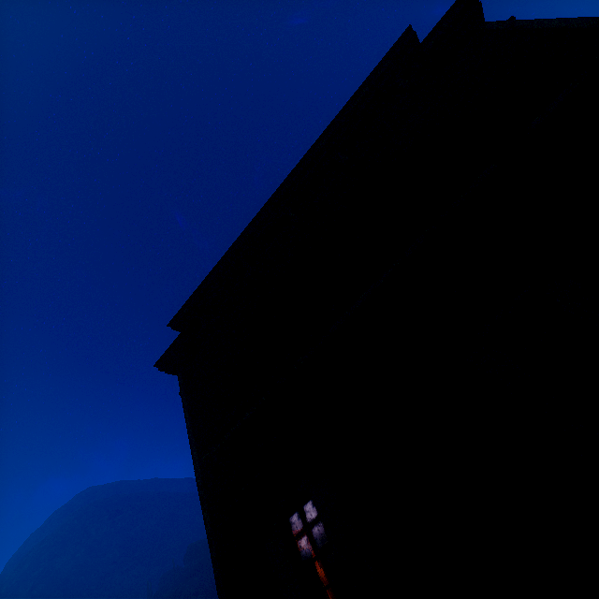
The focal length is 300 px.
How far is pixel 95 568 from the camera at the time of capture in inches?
2975

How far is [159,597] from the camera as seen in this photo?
55.0 m

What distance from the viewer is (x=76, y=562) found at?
78.5 metres

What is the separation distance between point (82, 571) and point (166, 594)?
42508 millimetres

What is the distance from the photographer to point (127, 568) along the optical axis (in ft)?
239

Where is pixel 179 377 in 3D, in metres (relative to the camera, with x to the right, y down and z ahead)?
(-3.12, 2.03, 7.77)

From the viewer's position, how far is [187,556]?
190ft

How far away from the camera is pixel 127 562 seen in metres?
74.7

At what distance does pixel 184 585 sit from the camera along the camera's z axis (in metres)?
51.0

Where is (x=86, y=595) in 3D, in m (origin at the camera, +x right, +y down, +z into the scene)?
(-48.74, 67.81, 68.56)

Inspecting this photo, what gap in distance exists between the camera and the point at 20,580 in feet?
256

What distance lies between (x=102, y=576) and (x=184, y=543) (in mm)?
18901

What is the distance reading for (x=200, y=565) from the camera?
53812 mm

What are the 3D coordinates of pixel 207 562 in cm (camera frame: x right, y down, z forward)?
(-1672, 4778, 5431)
